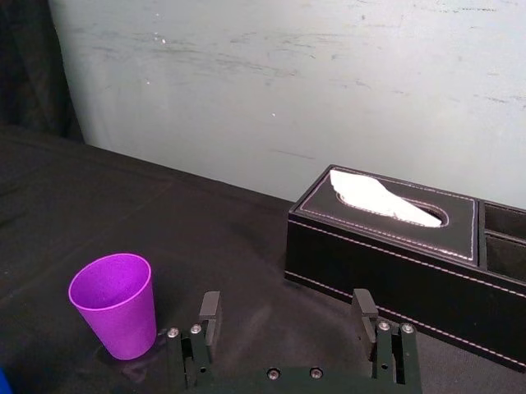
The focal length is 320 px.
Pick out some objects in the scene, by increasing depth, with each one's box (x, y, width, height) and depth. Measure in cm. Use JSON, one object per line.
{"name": "black leather tissue box", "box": [285, 165, 241, 205], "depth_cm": 27.1}
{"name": "purple plastic cup", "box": [68, 253, 88, 107], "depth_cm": 30.7}
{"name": "white tissue", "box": [330, 170, 111, 57], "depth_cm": 33.8}

